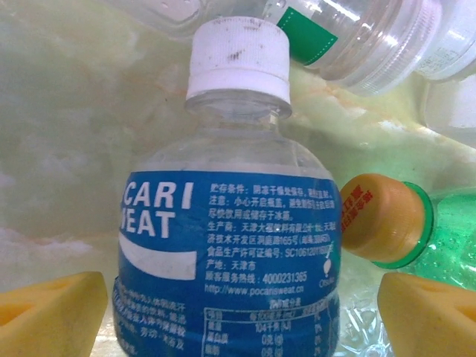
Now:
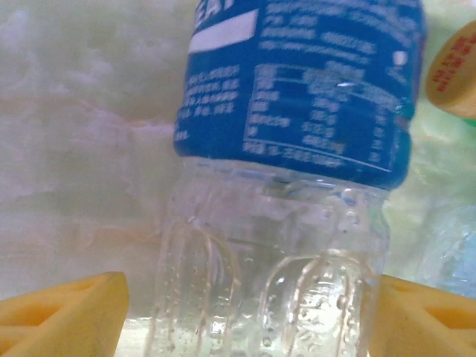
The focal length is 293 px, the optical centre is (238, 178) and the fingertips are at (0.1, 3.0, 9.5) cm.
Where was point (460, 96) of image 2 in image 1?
[361, 240]
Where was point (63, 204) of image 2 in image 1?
out of view
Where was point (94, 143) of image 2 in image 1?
out of view
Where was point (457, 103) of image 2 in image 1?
[358, 246]
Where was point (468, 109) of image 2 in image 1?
[369, 252]
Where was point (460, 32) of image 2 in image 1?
[357, 179]
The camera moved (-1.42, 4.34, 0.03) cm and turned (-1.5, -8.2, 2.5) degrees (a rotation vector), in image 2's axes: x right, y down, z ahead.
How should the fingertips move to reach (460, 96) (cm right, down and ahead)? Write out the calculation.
Match in image 1: (361, 240)
Lens distortion: small
Without the rotation = (361, 240) rotated by (1.5, 8.2, -2.5) degrees = (416, 230)
Disparity in y = 230 − 96 = 134 px
Pixels from centre = 230 − 178 = 52 px
Depth = (focal length × move down − pixels from centre × move ahead) / disparity = (293 × 4.34 − 52 × 0.03) / 134 = (1271.62 − 1.56) / 134 = 1270.06 / 134 = 9.5 cm
Right of the camera = (x − centre x) × depth / focal length = (460 − 238) × 9.5 / 293 = 7.2 cm
Down from the camera = (y − centre y) × depth / focal length = (96 − 178) × 9.5 / 293 = -2.7 cm
From the fingertips = (right, down, depth) − fingertips = (7.2, -2.7, 9.5) − (0.1, 3.0, 9.5) = (7.1, -5.7, 0.0) cm
Between the fingers? no
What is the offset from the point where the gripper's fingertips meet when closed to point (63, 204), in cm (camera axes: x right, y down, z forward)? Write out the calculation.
Match in image 1: out of view, so can't triangulate
Depth ≈ 11.1 cm
Right of the camera = (x − centre x) × depth / focal length = (63 − 238) × 11.1 / 293 = -6.6 cm
Down from the camera = (y − centre y) × depth / focal length = (204 − 178) × 11.1 / 293 = 1.0 cm
From the fingertips = (right, down, depth) − fingertips = (-6.6, 1.0, 11.1) − (0.1, 3.0, 9.5) = (-6.7, -2.0, 1.6) cm
Between the fingers? no
